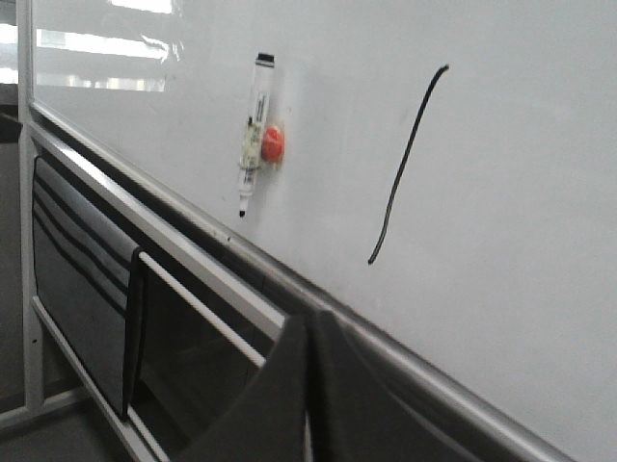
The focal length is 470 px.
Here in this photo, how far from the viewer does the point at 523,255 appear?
0.256 meters

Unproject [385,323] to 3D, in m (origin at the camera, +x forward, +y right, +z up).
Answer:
(0.332, 0.051, -0.072)

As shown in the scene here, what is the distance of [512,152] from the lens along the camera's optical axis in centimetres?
25.4

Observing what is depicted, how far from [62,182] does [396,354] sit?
2.164 feet

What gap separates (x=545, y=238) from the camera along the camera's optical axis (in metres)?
0.248

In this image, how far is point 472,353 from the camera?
28.6cm

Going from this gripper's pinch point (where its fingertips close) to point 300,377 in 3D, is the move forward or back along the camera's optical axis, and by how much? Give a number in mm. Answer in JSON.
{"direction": "back", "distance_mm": 34}

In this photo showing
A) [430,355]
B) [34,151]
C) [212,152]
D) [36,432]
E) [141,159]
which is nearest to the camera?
[430,355]

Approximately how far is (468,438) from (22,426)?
1.249 m

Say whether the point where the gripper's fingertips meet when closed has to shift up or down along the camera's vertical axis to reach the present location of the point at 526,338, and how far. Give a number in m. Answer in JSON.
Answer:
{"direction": "down", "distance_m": 0.033}

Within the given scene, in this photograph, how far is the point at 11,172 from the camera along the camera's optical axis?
89.3 centimetres

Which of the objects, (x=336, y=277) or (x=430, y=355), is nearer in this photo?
(x=430, y=355)

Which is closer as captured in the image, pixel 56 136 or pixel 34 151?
pixel 56 136

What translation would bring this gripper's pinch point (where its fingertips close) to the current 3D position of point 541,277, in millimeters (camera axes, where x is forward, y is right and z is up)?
(134, 120, 2)

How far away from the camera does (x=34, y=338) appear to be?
1.070m

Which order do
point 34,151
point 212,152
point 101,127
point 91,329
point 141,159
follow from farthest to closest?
point 34,151, point 91,329, point 101,127, point 141,159, point 212,152

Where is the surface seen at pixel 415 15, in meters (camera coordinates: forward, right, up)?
(0.286, 0.062, 0.123)

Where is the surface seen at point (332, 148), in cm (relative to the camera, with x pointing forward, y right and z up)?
(34.5, 1.5, 5.3)

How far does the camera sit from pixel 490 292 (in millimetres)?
272

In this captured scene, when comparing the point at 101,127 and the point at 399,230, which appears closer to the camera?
the point at 399,230

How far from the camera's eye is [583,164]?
0.758 feet

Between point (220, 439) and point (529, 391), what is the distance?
9.76 inches

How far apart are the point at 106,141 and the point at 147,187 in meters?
0.129

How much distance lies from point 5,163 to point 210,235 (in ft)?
2.063

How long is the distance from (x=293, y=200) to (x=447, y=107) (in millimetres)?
150

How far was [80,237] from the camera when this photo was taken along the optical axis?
2.397ft

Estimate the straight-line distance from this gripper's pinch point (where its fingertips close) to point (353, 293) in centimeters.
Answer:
23.5
